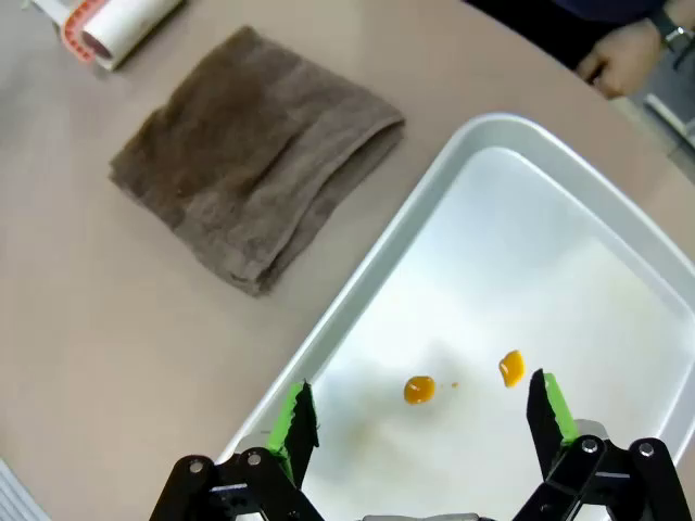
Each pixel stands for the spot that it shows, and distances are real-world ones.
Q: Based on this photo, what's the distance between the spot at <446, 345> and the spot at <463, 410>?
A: 4.4 cm.
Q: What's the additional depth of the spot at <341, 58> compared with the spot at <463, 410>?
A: 4.5 cm.
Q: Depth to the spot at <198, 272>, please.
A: 25.4 cm.
